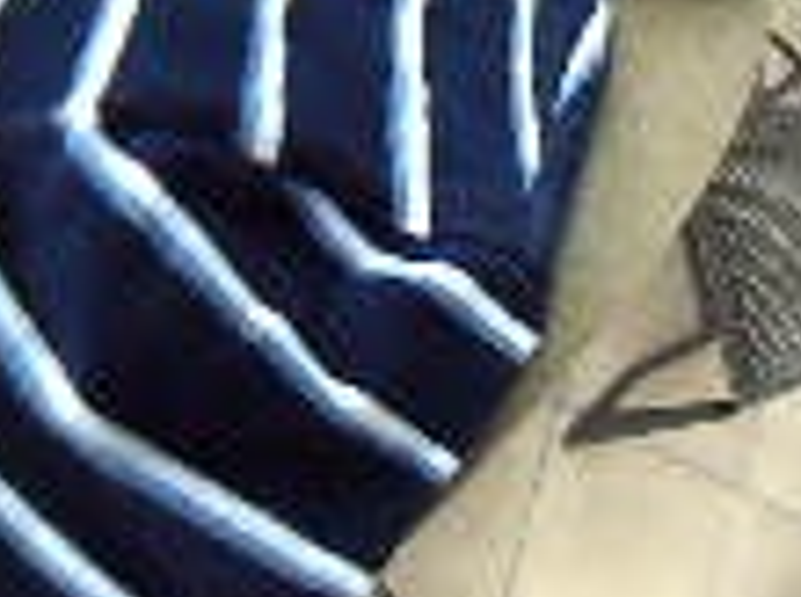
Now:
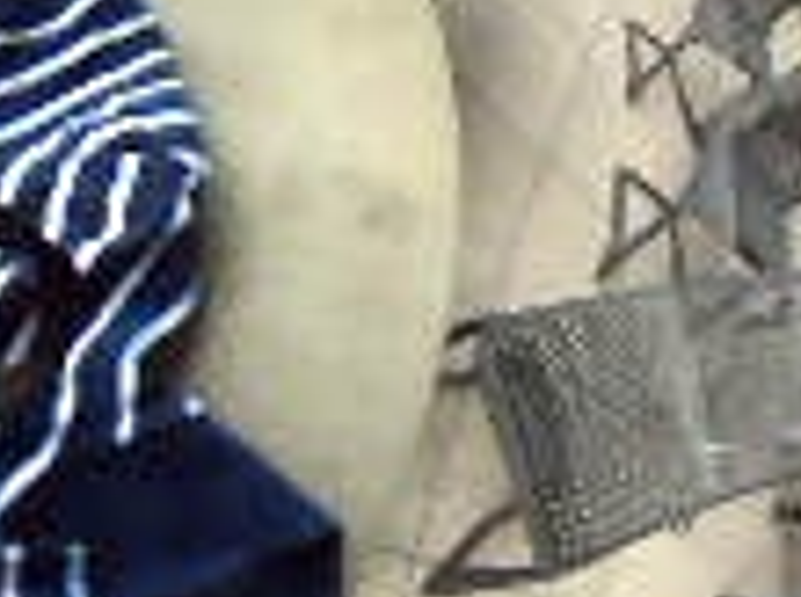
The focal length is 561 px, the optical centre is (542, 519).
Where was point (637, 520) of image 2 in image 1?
out of view
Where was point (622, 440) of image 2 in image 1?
out of view
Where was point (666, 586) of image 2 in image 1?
out of view
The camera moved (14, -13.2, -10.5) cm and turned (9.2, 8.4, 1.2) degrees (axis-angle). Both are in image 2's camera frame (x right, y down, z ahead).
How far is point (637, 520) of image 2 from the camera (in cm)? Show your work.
Same point in image 1: out of view, so can't triangulate
Depth by eye ≈ 97.6 cm
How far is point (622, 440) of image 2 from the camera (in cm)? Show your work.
Same point in image 1: out of view, so can't triangulate
Depth by eye ≈ 95.7 cm
